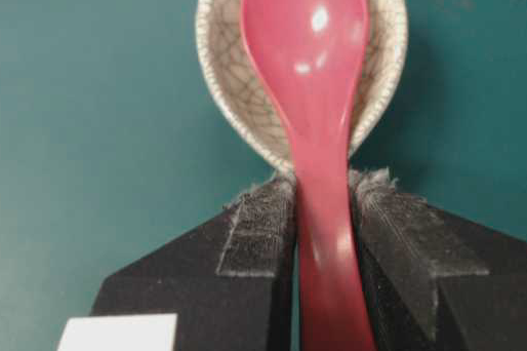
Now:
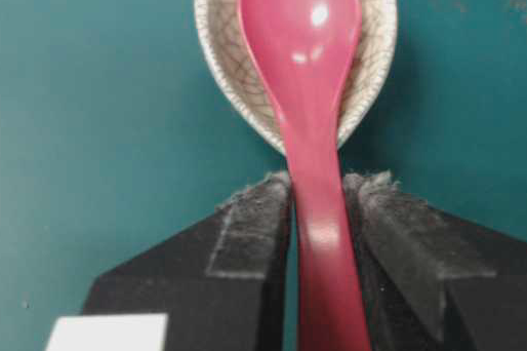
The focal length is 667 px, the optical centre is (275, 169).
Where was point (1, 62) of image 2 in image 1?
[7, 119]
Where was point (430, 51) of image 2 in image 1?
[441, 52]
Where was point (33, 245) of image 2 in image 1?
[55, 300]
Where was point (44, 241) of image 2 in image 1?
[66, 294]
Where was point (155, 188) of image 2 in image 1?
[174, 226]
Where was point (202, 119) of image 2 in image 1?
[215, 150]
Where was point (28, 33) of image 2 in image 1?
[31, 87]
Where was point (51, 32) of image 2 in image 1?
[54, 83]
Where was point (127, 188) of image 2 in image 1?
[146, 229]
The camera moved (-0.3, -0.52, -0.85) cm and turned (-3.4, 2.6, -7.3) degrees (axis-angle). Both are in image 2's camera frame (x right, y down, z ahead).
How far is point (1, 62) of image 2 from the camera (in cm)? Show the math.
Match in image 1: (7, 119)
Lens distortion: small
With the camera's turn undone = (7, 119) rotated by (3.4, -2.6, 7.3) degrees = (-20, 41)
Shift in x = -20 − 1 = -21 px
Pixels from centre = -20 − 275 = -295 px
Depth = (focal length × move right − pixels from centre × move ahead) / shift = (667 × (-0.3) − (-295) × (-0.85)) / (-21) = (-200.1 − 250.75) / (-21) = -450.85 / (-21) = 21.5 cm
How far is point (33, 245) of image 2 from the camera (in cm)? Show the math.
Match in image 1: (55, 300)
Lens distortion: small
With the camera's turn undone = (55, 300) rotated by (3.4, -2.6, 7.3) degrees = (10, 230)
Shift in x = 10 − 33 = -23 px
Pixels from centre = 10 − 275 = -265 px
Depth = (focal length × move right − pixels from centre × move ahead) / shift = (667 × (-0.3) − (-265) × (-0.85)) / (-23) = (-200.1 − 225.25) / (-23) = -425.35 / (-23) = 18.5 cm
